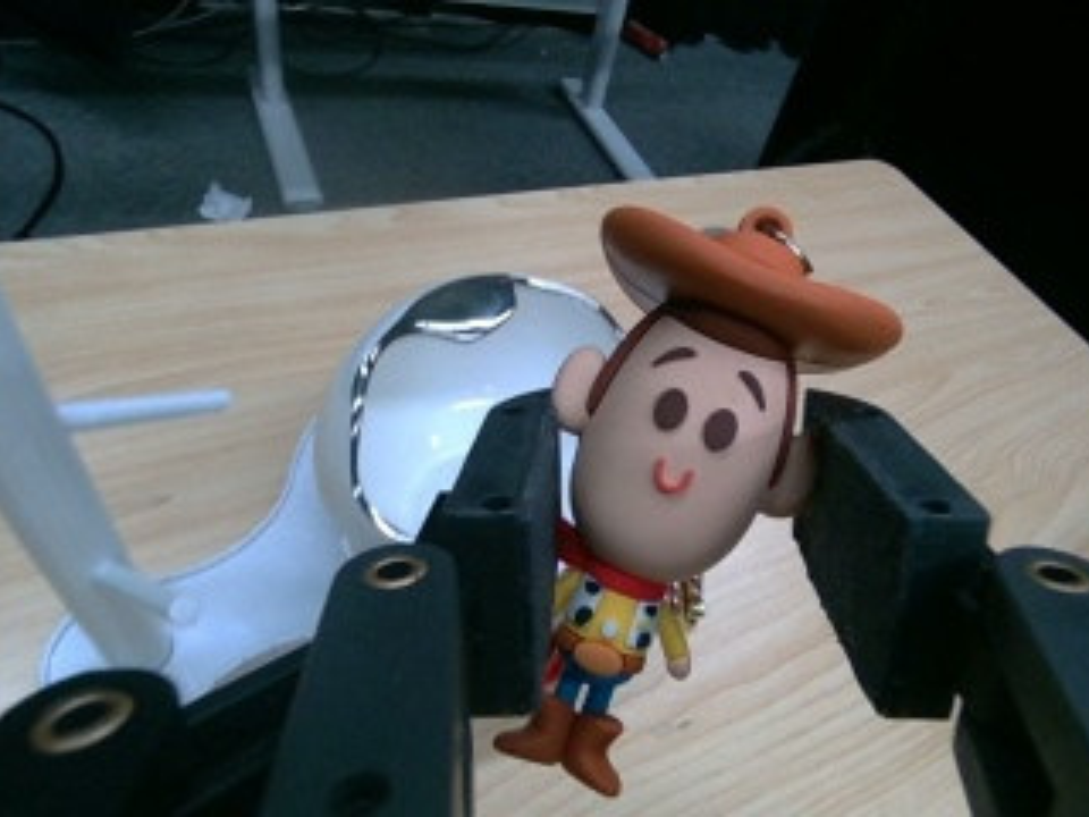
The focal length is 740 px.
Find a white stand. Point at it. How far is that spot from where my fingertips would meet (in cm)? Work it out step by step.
Where the fingertips would meet: at (672, 458), depth ~ 11.4 cm
White stand: at (382, 447), depth ~ 30.9 cm
Forward = object depth - fingertip depth = 30.9 - 11.4 = 19.5 cm
Right of the fingertips ~ -10.4 cm
Down from the fingertips ~ 0.9 cm
Distance = sqrt(forward**2 + right**2 + down**2) = sqrt(19.5**2 + (-10.4)**2 + 0.9**2) = 22.1 cm
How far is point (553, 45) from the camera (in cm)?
209.0
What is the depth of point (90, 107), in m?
1.449
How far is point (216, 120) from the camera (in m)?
1.521
